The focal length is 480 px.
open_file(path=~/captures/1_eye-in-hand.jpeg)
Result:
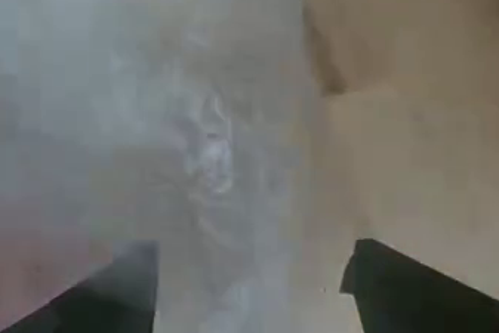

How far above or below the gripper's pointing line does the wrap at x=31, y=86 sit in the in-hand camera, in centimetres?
2.4 up

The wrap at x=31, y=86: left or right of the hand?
left

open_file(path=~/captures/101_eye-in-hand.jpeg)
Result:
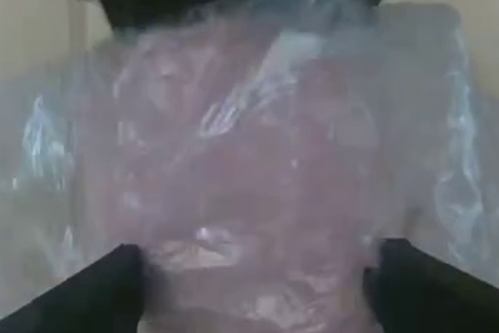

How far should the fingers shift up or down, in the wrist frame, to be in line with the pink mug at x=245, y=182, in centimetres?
1.9 up

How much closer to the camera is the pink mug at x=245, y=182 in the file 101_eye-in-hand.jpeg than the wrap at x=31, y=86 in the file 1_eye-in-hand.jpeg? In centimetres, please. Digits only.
8.0

